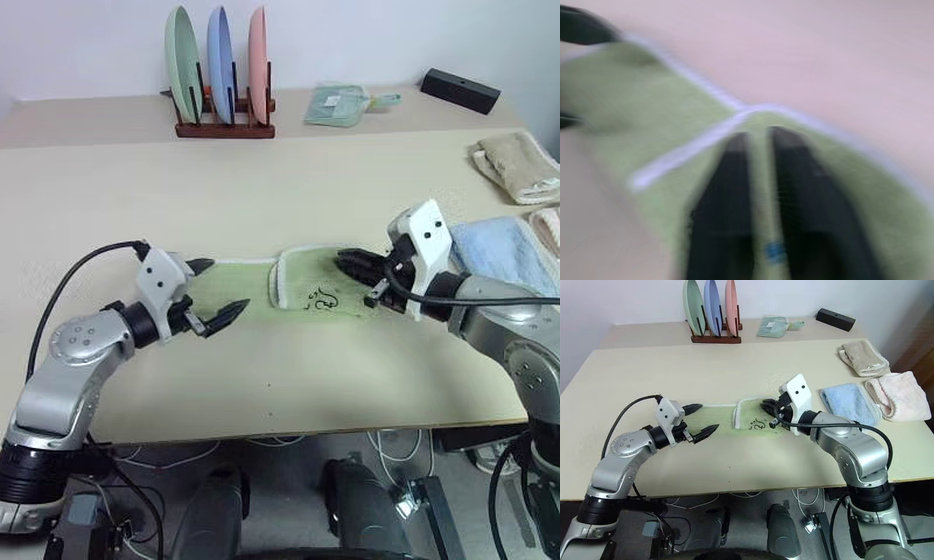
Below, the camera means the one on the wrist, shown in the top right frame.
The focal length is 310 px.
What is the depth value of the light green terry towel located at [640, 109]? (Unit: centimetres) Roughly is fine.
25 centimetres.
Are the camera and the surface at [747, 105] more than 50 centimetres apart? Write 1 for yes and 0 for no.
0
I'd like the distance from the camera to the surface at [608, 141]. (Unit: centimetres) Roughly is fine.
23 centimetres.
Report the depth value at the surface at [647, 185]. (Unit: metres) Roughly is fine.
0.20 metres.
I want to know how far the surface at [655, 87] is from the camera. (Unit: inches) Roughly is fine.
10 inches.
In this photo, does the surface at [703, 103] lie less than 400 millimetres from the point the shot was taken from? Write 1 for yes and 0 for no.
1
